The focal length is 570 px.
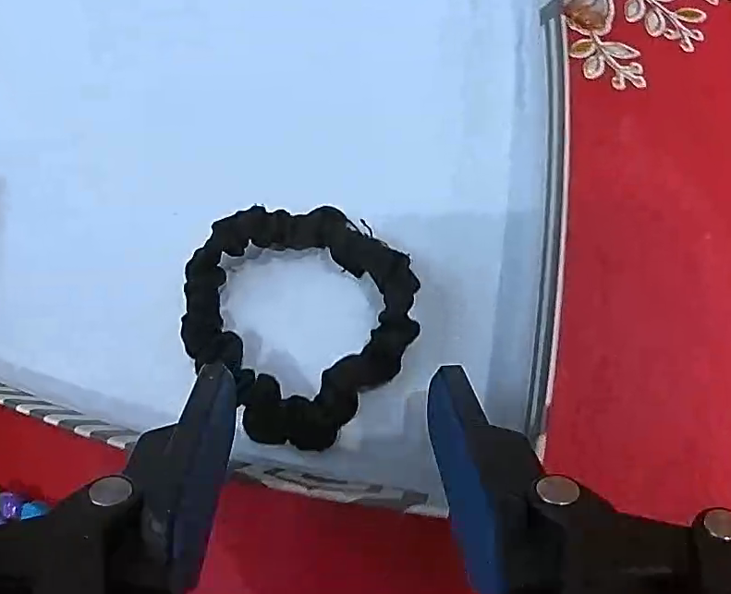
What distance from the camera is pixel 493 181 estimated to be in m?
0.158

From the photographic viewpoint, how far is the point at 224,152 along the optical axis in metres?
0.174

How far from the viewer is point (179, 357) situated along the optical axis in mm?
160

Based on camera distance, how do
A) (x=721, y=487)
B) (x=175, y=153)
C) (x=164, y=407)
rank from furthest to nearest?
(x=175, y=153) → (x=164, y=407) → (x=721, y=487)

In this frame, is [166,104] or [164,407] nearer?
[164,407]

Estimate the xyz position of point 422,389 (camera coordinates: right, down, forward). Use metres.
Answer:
(0.015, 0.024, 0.147)

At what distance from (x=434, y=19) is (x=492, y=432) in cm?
13.9

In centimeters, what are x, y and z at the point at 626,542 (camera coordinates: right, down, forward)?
(3.9, 3.7, 7.3)

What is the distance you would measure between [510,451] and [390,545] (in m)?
0.063

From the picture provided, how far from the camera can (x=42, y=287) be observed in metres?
0.174

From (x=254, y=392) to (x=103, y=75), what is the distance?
141mm

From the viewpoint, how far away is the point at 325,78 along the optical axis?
0.176m

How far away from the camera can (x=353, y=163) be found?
0.166 m

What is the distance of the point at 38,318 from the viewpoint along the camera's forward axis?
0.171m

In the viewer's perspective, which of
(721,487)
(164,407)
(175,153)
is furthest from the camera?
(175,153)

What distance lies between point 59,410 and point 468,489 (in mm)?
126

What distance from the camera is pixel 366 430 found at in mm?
146

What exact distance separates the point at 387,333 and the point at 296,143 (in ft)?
0.225

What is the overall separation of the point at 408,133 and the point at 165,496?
125 millimetres

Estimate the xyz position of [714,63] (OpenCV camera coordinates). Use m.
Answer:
(0.122, -0.076, 0.157)

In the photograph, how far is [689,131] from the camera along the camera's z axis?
0.503ft

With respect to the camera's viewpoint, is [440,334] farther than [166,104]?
No

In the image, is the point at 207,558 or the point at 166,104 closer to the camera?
the point at 207,558
